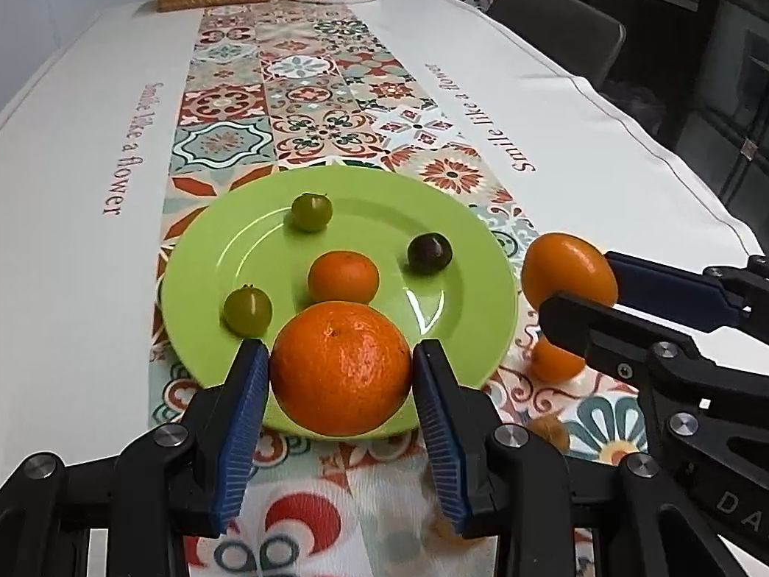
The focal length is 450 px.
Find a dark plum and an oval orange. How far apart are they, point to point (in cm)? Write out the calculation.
Dark plum: at (430, 253), depth ~ 28.6 cm
Oval orange: at (568, 277), depth ~ 13.7 cm
Difference across the image ~ 1.8 cm
Depth difference = 28.6 - 13.7 = 14.9 cm
Total distance = sqrt(difference across the image**2 + depth difference**2) = sqrt(1.8**2 + 14.9**2) = 15.0 cm
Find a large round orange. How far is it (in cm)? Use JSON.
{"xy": [342, 369], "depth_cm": 11.2}
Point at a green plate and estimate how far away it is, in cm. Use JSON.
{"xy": [228, 266], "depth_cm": 29.1}
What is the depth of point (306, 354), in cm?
11.5
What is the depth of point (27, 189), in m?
0.37
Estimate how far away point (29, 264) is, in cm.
29.7
